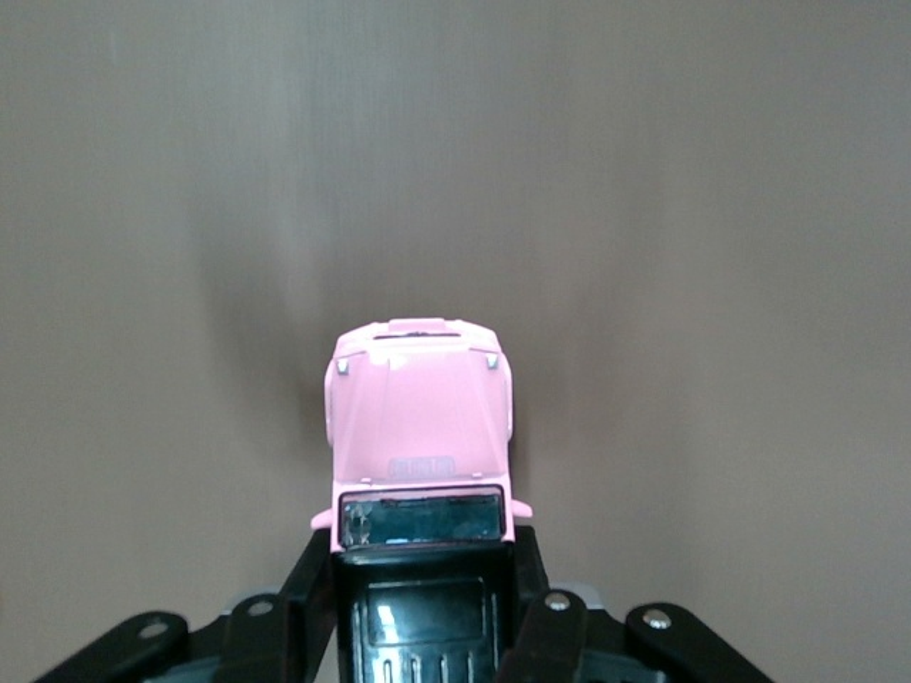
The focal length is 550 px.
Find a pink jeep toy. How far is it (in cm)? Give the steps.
Location: (419, 390)
Opposite edges: (409, 319), (422, 543)
Apparent span = √((422 − 409)² + (543 − 319)²) = 224 px
Actual span ≈ 5.6 cm
Distance from the camera = focal length × actual span / apparent span = 550 × 5.6 / 224 = 13.8 cm
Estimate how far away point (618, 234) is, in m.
0.171
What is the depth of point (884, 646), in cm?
19.2
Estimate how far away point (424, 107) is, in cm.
16.2
